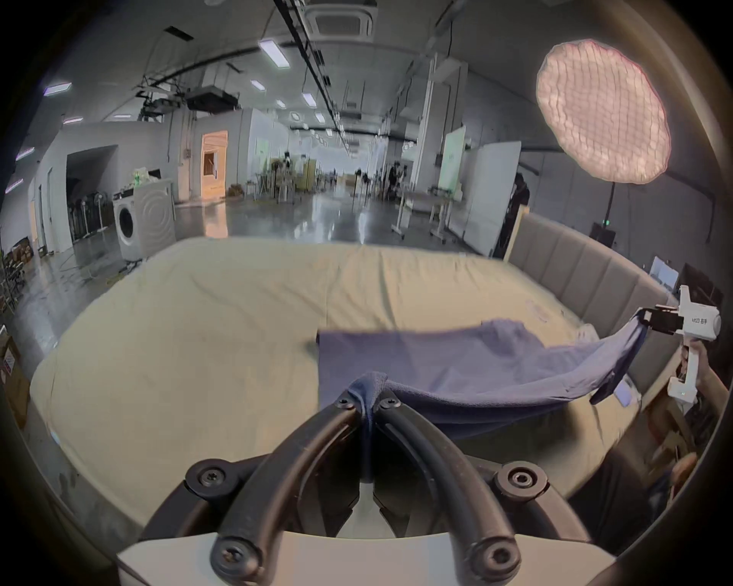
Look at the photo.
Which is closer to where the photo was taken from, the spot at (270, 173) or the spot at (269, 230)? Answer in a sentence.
Pretty sure it's the spot at (269, 230).
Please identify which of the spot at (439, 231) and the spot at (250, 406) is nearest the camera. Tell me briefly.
Going with the spot at (250, 406).
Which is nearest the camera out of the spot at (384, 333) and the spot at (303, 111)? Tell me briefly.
The spot at (384, 333), it seems.
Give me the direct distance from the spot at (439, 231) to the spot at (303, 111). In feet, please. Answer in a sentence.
That's roughly 20.3 feet.
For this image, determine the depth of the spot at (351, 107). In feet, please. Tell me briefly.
About 18.0 feet from the camera.
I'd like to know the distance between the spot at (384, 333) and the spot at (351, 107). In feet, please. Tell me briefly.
approx 26.4 feet
